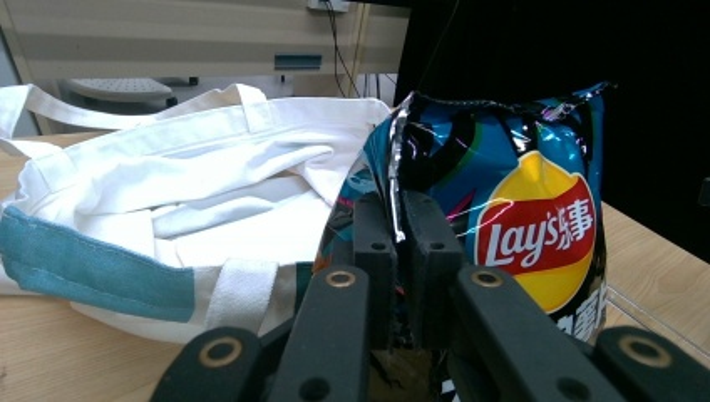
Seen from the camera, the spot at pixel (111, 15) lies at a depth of 110 cm.
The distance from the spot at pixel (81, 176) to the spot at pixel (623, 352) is 32 cm.
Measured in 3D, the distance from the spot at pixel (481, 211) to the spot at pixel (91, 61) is 142 cm.
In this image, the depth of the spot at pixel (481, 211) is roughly 12 cm.
